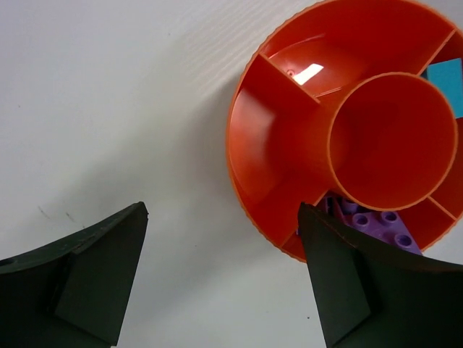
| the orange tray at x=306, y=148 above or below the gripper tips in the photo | above |
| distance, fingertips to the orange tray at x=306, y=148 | 6 cm |
